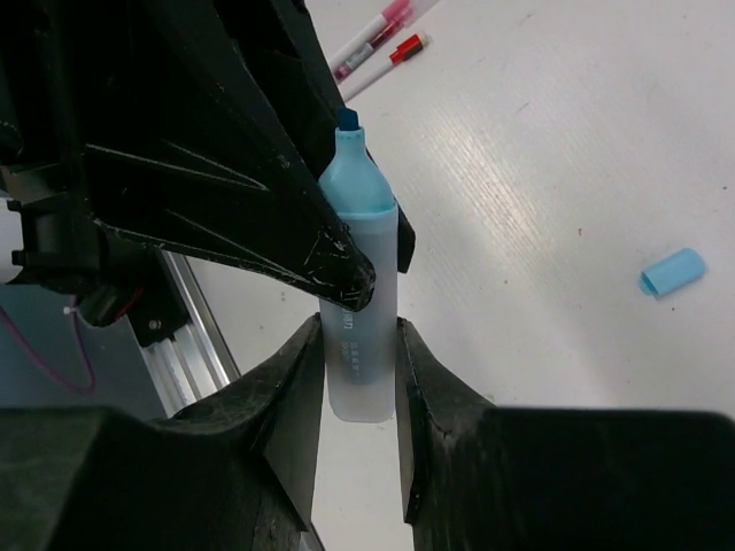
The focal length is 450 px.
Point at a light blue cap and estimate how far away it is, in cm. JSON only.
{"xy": [672, 273], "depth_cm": 35.0}
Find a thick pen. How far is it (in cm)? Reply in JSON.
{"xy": [358, 344], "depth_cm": 14.0}
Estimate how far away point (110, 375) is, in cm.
53.1
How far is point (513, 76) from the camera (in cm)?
41.7
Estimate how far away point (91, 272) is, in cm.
42.5
